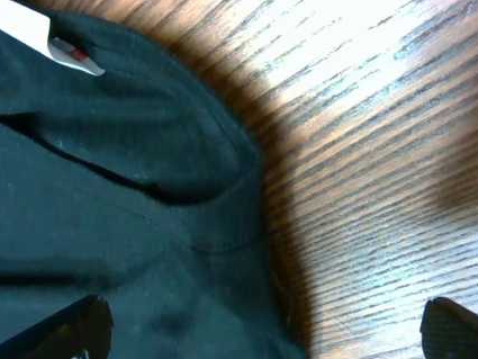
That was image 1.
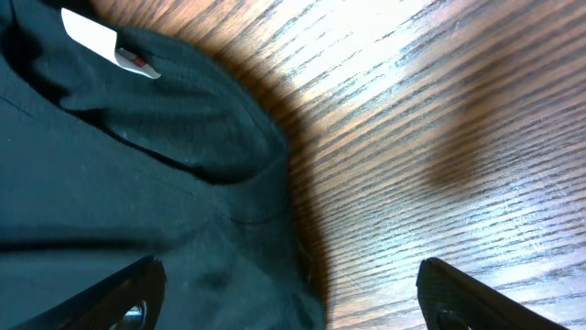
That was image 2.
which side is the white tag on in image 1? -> Left.
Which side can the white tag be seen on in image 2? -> Left.
